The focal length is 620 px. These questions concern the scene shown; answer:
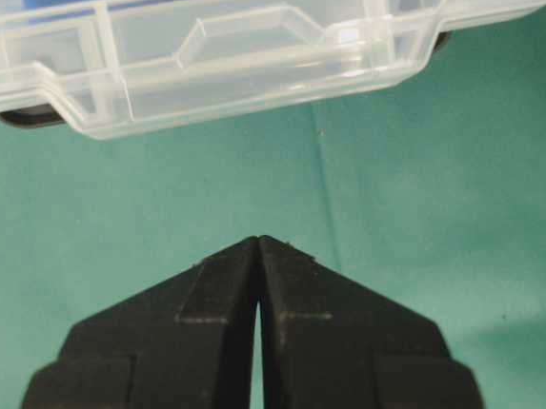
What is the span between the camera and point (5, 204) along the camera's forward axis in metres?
0.306

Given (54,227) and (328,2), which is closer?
(328,2)

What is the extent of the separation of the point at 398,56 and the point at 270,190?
0.168 metres

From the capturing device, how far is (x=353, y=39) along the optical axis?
6.24 inches

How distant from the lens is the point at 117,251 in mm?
319

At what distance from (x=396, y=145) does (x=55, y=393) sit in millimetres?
275

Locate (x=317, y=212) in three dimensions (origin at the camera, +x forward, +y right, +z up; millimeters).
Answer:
(331, 24, -4)

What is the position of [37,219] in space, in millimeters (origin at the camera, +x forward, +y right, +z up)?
(310, -118, -7)

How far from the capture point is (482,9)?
0.547 feet

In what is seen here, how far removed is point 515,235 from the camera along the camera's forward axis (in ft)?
1.137

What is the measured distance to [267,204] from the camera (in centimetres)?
32.6

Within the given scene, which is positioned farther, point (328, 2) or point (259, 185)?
point (259, 185)

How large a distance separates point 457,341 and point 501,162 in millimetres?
106

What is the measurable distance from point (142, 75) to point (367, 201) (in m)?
0.200

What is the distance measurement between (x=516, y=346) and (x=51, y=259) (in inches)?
10.47

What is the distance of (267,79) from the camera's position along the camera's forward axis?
0.162 meters

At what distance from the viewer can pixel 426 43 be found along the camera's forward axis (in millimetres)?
162

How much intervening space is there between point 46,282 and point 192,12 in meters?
0.213

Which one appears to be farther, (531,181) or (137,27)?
(531,181)

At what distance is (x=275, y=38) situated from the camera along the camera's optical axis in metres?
0.155

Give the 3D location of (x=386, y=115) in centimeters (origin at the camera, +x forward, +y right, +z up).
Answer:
(32.1, 5.8, 4.6)
